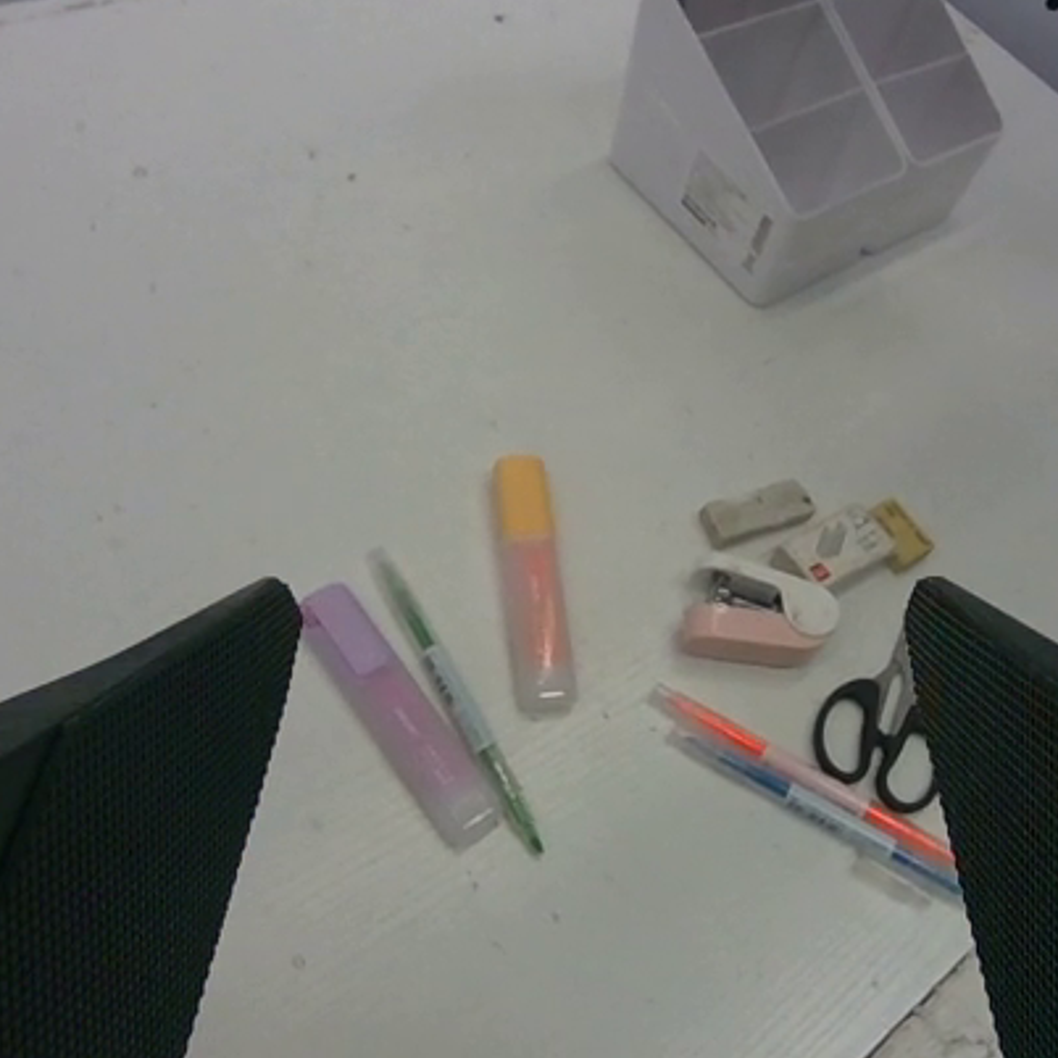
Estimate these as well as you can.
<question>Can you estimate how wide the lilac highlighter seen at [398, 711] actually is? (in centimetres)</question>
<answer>2.5 cm.</answer>
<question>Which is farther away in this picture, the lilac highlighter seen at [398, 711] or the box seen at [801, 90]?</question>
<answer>The box.</answer>
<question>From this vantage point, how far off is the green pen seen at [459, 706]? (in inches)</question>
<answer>16.0 in.</answer>
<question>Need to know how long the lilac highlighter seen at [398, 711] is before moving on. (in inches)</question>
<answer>4.7 in.</answer>
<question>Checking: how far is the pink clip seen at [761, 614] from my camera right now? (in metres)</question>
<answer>0.443 m.</answer>
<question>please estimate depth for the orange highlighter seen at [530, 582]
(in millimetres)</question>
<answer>439 mm.</answer>
